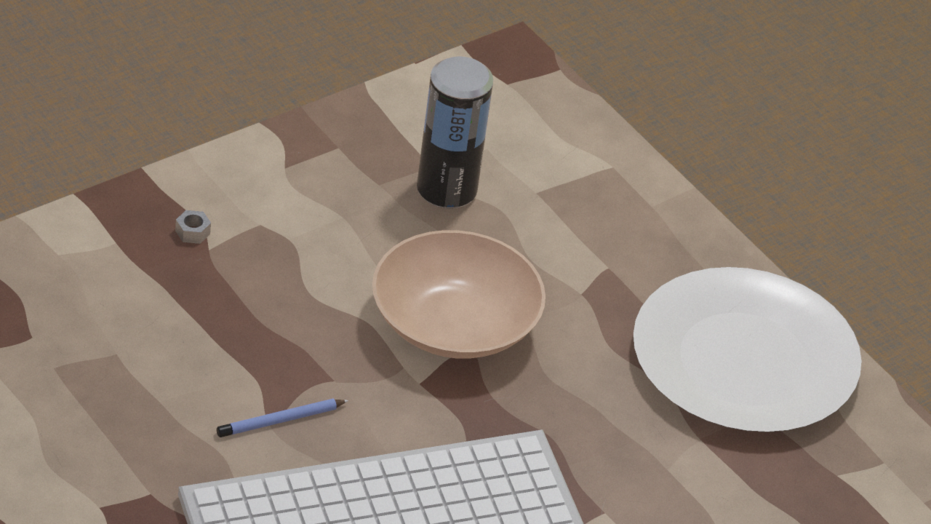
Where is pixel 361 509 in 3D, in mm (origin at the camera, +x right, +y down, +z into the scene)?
(-81, 193, 2614)

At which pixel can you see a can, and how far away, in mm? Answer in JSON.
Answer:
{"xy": [454, 132], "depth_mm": 2833}

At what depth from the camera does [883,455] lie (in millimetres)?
2739

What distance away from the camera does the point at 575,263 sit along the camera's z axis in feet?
9.404

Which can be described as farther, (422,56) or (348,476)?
(422,56)

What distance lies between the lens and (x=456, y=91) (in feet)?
9.209

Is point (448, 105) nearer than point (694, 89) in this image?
Yes

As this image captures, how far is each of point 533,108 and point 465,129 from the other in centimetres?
18.6

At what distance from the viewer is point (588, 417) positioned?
2.736 meters

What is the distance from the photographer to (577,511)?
264.3cm

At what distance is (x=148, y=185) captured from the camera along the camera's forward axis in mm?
2880

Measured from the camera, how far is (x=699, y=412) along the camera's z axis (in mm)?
2730

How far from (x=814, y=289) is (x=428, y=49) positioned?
63.0cm

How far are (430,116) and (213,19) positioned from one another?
1.627m

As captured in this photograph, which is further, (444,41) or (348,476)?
(444,41)

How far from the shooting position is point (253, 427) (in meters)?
2.682

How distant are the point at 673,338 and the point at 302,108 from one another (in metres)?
0.412

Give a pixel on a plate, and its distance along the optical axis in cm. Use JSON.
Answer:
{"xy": [747, 348], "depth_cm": 280.7}

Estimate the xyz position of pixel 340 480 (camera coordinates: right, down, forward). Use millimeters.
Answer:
(-98, 171, 2634)
